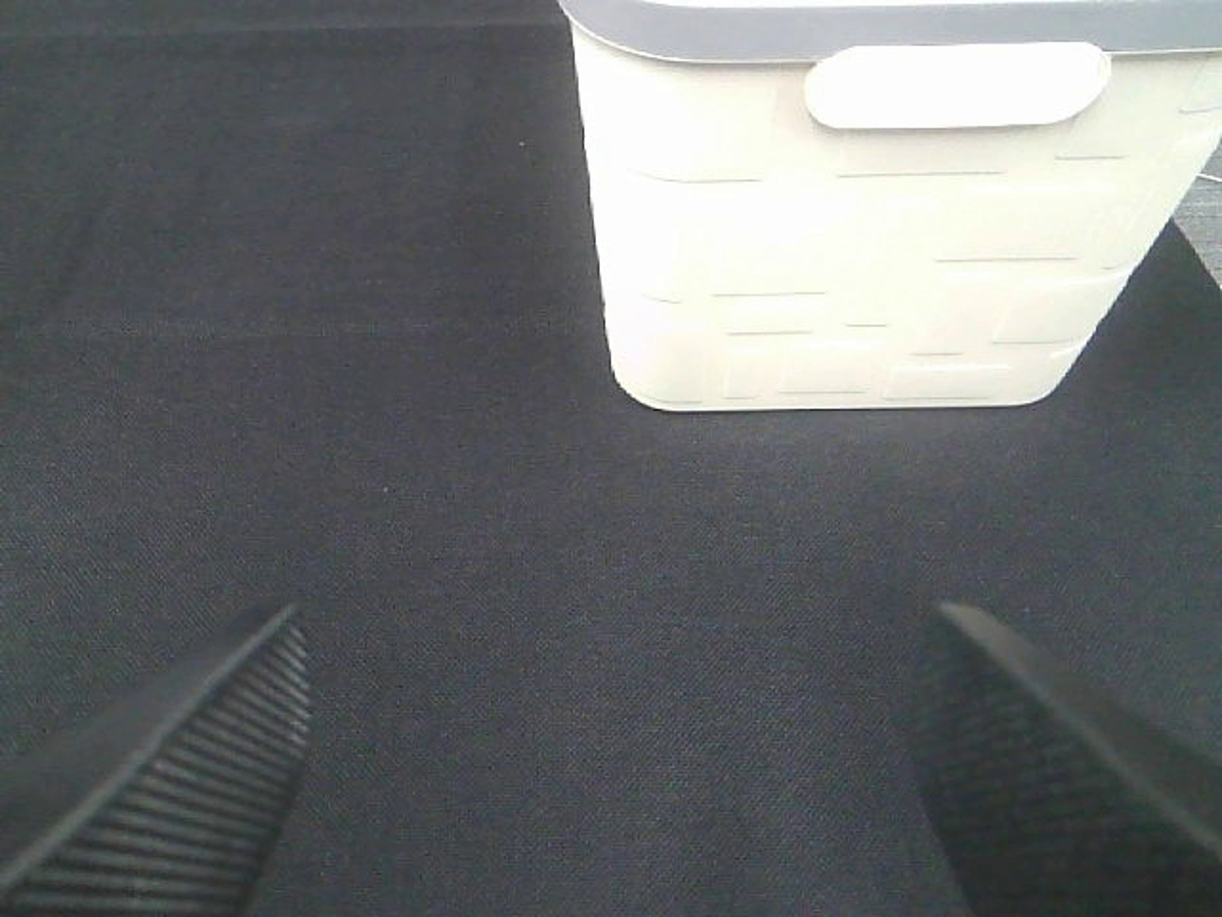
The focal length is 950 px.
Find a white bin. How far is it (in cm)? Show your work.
Position in the image: (860, 230)
Endpoints: (592, 206), (1177, 206)
Span in pixels = 1177 - 592 = 585 px
True span ≈ 21.2 cm
Depth = focal length × true span / span in pixels = 950 × 21.2 / 585 = 34.4 cm
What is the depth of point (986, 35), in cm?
29.1
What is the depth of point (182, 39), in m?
0.660
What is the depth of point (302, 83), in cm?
62.7
